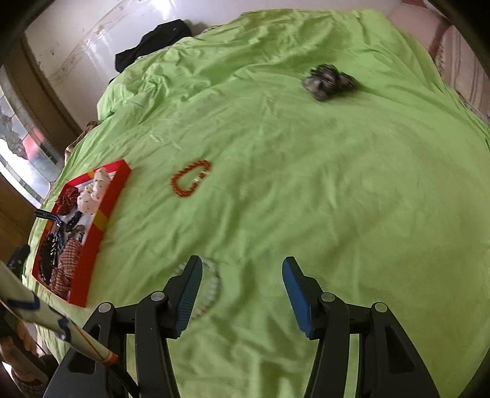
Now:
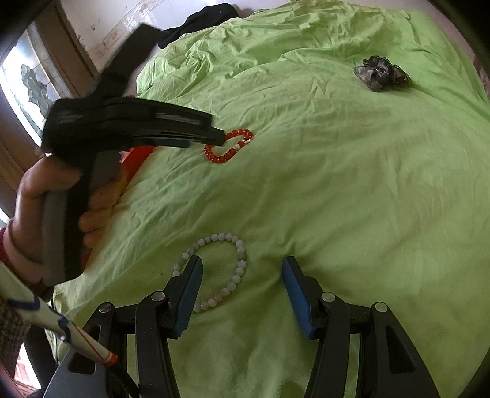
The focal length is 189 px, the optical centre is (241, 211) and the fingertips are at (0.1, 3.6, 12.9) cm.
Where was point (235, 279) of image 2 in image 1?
[213, 293]
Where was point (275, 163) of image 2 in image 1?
[231, 193]
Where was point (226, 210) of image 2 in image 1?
[197, 239]
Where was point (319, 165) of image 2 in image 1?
[268, 189]
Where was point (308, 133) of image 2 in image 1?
[258, 160]
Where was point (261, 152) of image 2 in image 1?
[219, 182]
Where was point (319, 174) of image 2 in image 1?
[268, 198]
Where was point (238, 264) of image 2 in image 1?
[213, 281]
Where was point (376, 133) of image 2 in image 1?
[320, 148]
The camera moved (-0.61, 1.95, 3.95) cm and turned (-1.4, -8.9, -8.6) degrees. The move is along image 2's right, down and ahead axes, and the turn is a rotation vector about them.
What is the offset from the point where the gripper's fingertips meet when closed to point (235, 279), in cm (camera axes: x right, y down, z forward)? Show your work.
Match in image 1: (213, 293)
Lens distortion: small
Corrected for the turn = (213, 293) rotated by (1.4, 8.9, 8.6) degrees = (231, 284)
Shift in y = 284 - 279 = 5 px, too small to triangulate
Estimated depth ≈ 11.5 cm
Right of the camera ≈ -0.4 cm
Down from the camera ≈ 4.4 cm
Offset = (right, down, depth) - fingertips = (-0.4, 4.4, 11.5) - (0.1, 3.6, 12.9) = (-0.5, 0.8, -1.4) cm
Between the fingers? yes
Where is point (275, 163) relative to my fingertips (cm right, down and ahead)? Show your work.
Match in image 1: (231, 193)
Lens distortion: too large to triangulate
Estimated depth ≈ 16.1 cm
Right of the camera ≈ 3.0 cm
Down from the camera ≈ -4.2 cm
Offset = (right, down, depth) - fingertips = (3.0, -4.2, 16.1) - (0.1, 3.6, 12.9) = (2.9, -7.8, 3.2) cm
Between the fingers? no
